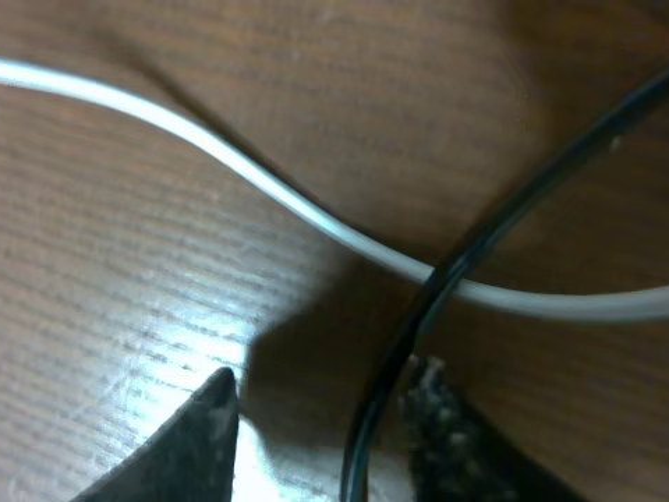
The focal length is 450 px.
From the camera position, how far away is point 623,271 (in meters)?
0.093

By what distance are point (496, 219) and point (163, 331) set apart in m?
0.078

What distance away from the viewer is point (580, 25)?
0.303 feet

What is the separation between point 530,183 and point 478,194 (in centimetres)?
1.0

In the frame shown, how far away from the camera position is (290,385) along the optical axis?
101mm

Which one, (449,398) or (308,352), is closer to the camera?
(449,398)

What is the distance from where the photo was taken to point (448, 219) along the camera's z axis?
9.6cm

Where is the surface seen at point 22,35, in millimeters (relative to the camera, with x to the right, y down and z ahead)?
(-75, -52, 104)

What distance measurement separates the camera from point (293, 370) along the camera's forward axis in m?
0.101

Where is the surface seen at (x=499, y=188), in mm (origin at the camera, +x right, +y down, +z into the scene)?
(34, -13, 95)

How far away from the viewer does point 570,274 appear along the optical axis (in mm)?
94

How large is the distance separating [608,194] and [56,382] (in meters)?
0.131

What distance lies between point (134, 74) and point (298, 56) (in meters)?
0.039

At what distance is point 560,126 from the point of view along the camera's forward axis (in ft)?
0.306

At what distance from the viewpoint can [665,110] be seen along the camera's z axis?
9.1 cm

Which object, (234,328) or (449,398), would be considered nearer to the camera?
(449,398)

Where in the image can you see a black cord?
[396,356]

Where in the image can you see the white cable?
(291, 202)
